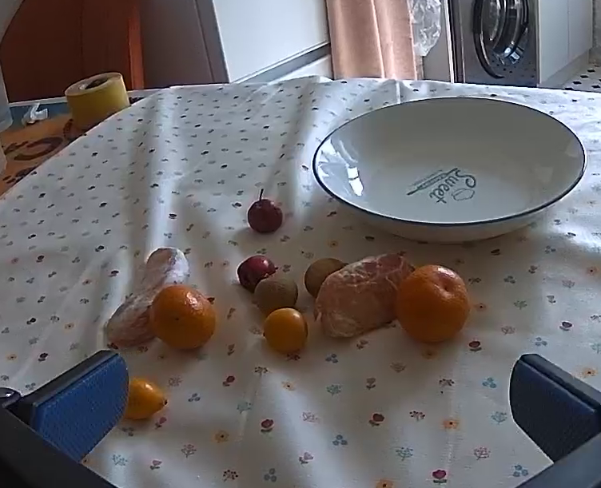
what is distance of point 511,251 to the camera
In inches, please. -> Approximately 14.9 in.
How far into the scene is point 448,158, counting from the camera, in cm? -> Approximately 48.5 cm.
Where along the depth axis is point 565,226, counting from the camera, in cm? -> Approximately 39.0 cm.
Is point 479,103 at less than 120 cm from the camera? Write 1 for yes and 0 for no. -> 1
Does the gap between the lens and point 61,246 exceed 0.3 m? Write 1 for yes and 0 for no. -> 1
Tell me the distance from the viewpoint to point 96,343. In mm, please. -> Approximately 363 mm.
